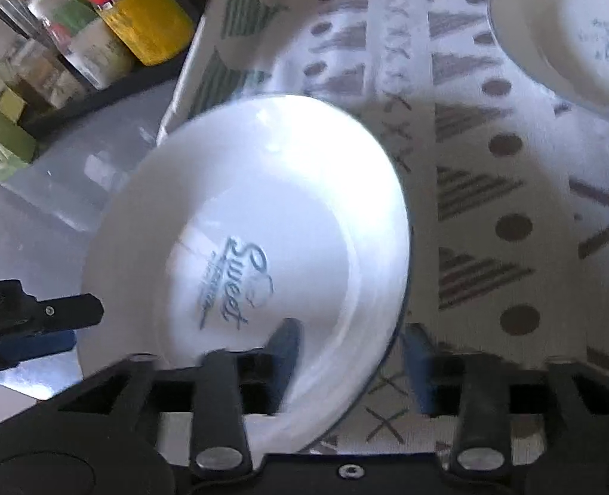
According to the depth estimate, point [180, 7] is 30.5 cm from the camera.
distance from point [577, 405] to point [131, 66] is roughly 47.6 cm
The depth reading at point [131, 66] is 41.8 cm.
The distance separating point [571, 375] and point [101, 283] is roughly 21.5 cm.
